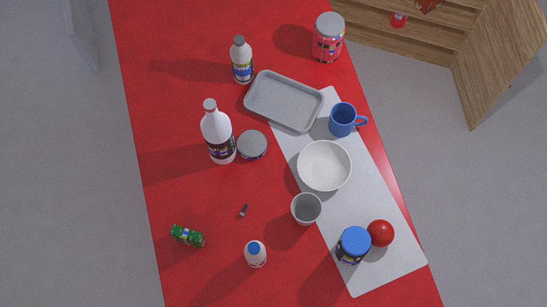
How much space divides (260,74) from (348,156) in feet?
1.187

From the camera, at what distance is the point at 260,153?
1456mm

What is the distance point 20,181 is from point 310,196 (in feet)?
5.412

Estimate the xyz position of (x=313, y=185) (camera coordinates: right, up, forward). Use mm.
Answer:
(108, -87, 1432)

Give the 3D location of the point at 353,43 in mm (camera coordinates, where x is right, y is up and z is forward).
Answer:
(406, 557, 2680)

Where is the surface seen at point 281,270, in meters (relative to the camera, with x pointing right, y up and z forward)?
(0.021, -0.304, 1.371)

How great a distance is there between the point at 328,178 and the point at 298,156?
105 millimetres

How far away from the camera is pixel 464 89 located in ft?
8.145

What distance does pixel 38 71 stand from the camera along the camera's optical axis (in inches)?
104.30

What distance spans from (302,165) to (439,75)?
4.697 ft

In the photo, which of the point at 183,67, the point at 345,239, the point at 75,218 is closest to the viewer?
the point at 345,239

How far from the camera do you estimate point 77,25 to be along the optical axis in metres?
2.399

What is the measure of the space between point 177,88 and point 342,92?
19.25 inches

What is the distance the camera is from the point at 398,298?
1.341m

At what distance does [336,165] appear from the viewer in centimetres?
146.8

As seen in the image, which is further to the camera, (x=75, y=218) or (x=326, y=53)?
(x=75, y=218)

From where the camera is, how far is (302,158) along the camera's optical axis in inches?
57.19

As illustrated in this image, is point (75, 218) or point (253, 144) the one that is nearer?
point (253, 144)

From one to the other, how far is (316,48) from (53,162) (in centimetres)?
151.9

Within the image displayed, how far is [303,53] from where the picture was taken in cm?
160.7

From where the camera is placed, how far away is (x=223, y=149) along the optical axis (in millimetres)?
1382

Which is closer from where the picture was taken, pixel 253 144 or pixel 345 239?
pixel 345 239

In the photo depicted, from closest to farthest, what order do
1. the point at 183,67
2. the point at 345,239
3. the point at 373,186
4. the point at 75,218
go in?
1. the point at 345,239
2. the point at 373,186
3. the point at 183,67
4. the point at 75,218
